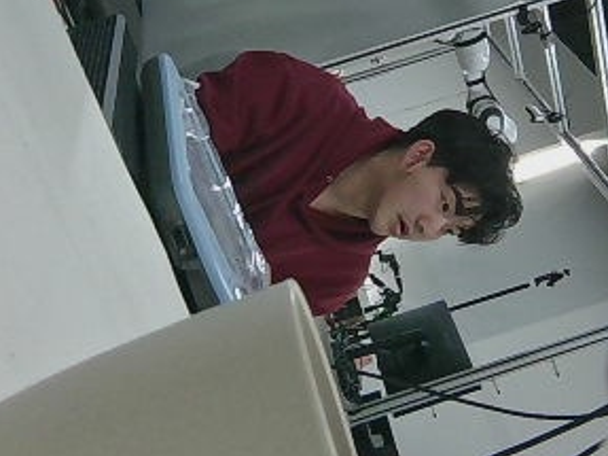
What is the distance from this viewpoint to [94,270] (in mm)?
480

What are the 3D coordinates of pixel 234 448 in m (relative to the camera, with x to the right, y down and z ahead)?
(-0.015, 0.049, 0.223)

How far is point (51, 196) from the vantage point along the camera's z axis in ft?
1.458

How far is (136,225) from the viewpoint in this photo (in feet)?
1.950

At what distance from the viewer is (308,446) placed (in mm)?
221

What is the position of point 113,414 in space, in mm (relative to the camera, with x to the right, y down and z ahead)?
(-44, 43, 235)

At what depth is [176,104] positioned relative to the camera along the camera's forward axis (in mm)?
839

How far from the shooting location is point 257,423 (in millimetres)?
224

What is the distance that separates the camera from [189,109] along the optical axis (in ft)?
2.965

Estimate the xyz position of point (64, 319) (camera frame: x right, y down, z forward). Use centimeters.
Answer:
(-9.8, 3.7, 41.2)

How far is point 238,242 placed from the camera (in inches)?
36.90

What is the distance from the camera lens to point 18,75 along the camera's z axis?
44.7 cm
